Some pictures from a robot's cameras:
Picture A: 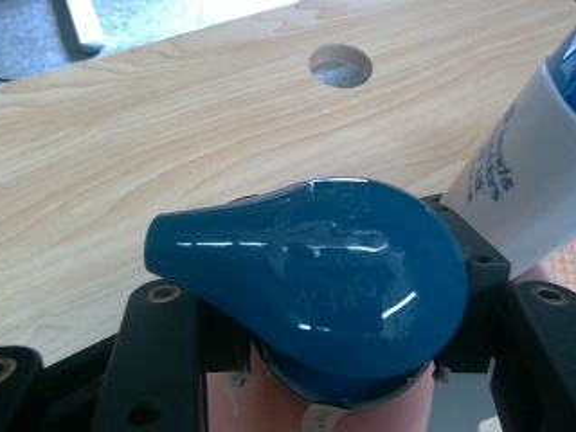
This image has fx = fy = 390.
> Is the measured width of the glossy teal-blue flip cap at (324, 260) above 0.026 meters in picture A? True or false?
True.
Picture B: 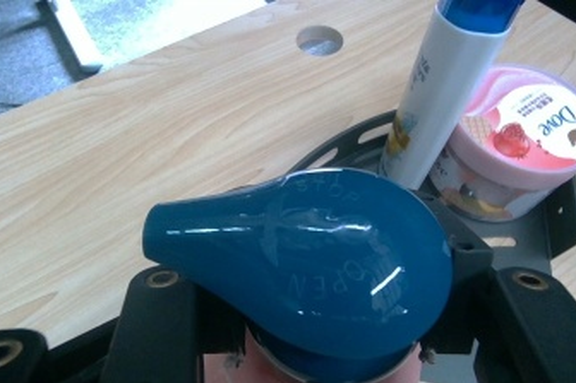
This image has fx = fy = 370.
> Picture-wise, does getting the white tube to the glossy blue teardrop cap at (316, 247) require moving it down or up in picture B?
down
